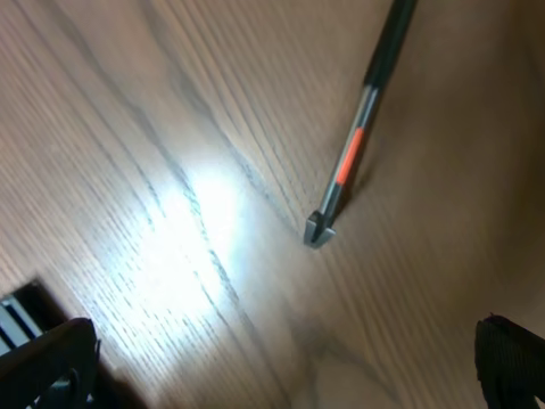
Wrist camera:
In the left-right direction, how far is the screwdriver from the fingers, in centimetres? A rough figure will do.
Right 2 cm
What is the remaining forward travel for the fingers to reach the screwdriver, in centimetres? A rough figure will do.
Around 14 cm
